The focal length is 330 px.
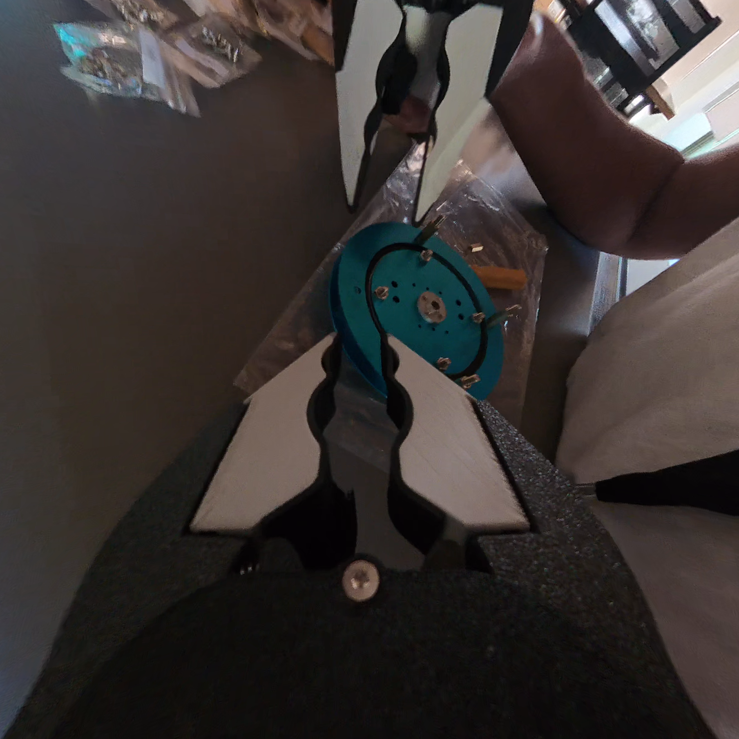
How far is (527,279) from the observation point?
314 millimetres

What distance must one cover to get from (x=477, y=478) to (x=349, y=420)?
0.340 feet

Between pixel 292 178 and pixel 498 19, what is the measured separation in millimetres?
130

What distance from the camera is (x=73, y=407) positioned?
0.381 feet

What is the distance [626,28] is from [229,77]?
7.373 feet

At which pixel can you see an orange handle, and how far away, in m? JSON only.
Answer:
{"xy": [500, 279], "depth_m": 0.266}

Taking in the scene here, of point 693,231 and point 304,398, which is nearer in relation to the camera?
point 304,398

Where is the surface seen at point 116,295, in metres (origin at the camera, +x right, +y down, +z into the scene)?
(-0.105, -0.030, 0.135)

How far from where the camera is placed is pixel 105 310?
0.13 m

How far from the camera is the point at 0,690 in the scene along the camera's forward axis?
8.9cm

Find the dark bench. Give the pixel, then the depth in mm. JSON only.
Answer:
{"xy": [122, 230], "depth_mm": 145}

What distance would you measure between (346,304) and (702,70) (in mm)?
5867

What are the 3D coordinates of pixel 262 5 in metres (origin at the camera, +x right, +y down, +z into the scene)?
(-0.077, -0.261, 0.235)

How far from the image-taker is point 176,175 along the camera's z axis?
16.7cm

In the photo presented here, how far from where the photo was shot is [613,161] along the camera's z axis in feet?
1.05

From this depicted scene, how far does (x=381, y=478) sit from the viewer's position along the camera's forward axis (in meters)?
0.17

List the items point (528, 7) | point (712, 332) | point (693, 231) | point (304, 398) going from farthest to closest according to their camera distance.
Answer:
1. point (693, 231)
2. point (712, 332)
3. point (528, 7)
4. point (304, 398)

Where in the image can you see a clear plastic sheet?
[474,213]

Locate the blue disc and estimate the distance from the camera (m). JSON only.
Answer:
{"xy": [415, 311], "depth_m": 0.185}

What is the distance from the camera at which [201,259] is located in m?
0.16

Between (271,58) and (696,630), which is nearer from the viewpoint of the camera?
(696,630)
